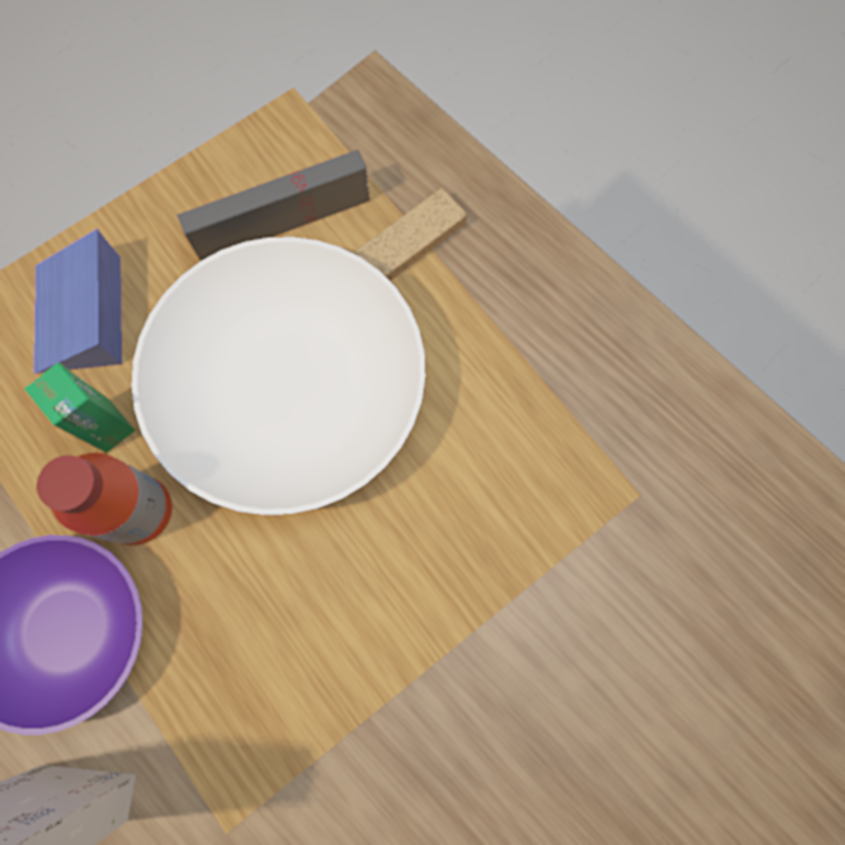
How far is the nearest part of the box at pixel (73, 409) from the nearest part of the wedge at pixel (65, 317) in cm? 2.5
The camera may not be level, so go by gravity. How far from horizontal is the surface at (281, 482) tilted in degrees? 38
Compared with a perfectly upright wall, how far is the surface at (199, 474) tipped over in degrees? 36
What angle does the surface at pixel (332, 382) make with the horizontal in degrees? 0
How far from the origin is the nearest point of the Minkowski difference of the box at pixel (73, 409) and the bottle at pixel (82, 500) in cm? 2.2
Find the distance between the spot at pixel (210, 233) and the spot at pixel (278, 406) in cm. 12.9
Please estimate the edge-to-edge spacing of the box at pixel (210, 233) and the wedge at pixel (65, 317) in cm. 5.4
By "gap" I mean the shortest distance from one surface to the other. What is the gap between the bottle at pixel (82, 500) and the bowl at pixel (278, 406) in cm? 1.3
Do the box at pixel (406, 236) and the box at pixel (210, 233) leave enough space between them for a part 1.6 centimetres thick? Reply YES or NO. YES
